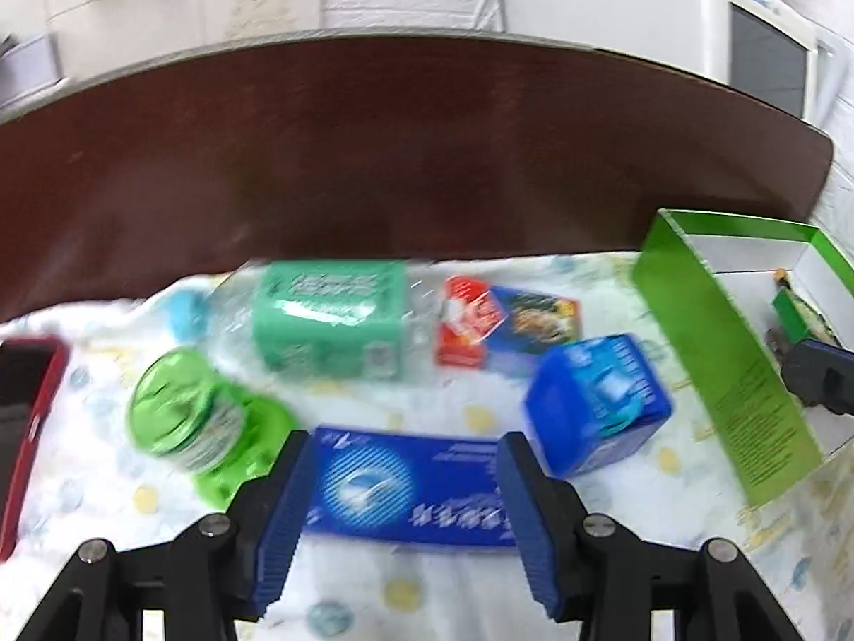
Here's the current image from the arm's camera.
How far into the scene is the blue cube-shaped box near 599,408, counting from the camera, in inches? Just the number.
7.0
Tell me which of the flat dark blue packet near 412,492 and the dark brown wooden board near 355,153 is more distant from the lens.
dark brown wooden board
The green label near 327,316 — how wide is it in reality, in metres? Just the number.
0.078
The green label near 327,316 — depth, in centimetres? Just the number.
20.8
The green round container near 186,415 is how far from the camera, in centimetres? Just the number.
13.7
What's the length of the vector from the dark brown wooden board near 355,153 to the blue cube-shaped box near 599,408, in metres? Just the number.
0.176
